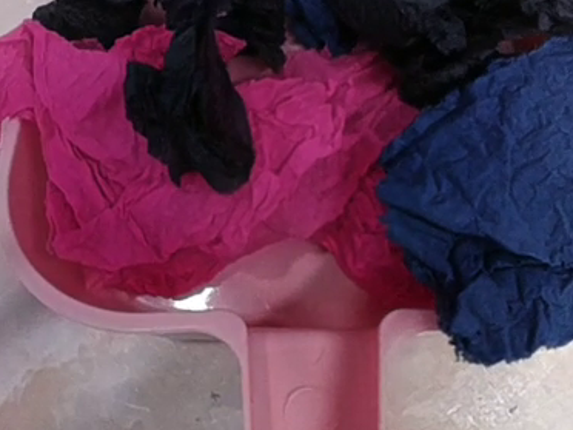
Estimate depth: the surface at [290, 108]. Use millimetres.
104 millimeters
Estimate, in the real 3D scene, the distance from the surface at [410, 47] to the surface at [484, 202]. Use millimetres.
45 millimeters
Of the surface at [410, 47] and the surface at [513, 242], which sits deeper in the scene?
the surface at [410, 47]
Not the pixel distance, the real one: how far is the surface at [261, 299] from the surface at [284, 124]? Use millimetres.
41 millimeters
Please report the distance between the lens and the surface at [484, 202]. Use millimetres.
92 millimeters
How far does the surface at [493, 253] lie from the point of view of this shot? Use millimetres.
89 millimeters
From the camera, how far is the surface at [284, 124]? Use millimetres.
102 millimeters
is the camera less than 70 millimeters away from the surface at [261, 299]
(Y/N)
N
